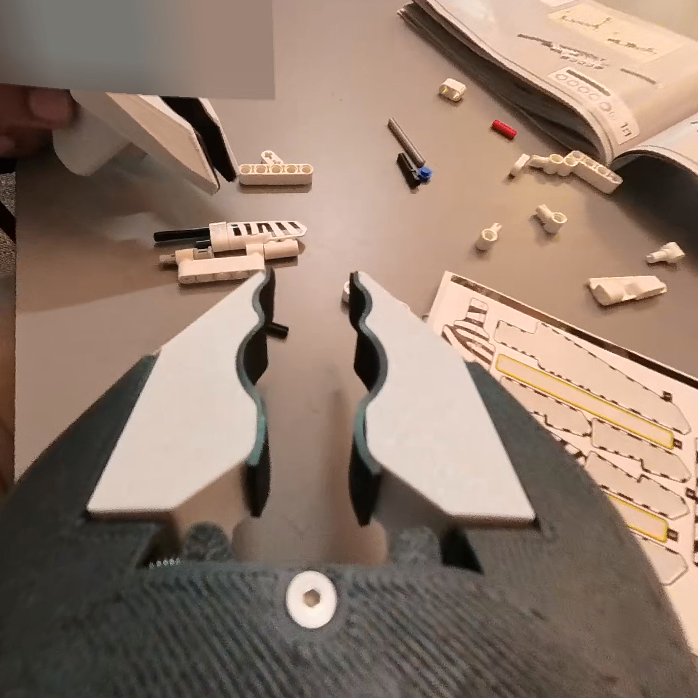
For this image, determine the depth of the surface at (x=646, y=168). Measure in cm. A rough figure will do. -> Around 26 cm.
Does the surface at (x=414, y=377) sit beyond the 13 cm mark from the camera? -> Nope
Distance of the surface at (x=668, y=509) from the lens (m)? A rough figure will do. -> Around 0.18 m.
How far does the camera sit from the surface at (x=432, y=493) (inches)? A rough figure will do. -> It's about 3 in away.
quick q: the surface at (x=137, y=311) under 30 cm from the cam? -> Yep
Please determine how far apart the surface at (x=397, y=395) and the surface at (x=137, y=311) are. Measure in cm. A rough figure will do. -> Straight line: 14 cm.
